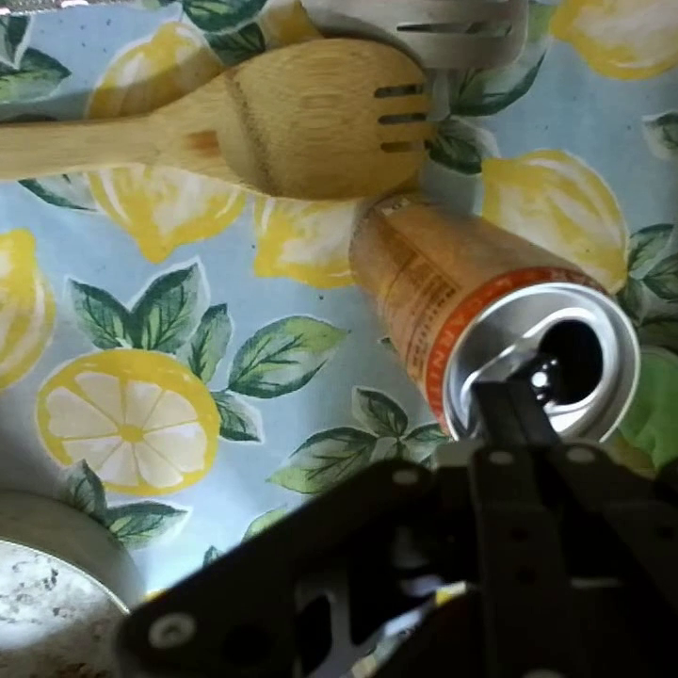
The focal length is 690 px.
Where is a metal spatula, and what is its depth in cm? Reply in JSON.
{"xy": [458, 34], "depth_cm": 27.6}
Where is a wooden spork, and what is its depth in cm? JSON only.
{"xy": [303, 125], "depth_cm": 28.6}
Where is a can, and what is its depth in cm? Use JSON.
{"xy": [487, 304], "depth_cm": 17.0}
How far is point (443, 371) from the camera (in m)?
0.17
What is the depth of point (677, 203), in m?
0.34
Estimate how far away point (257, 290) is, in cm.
31.0
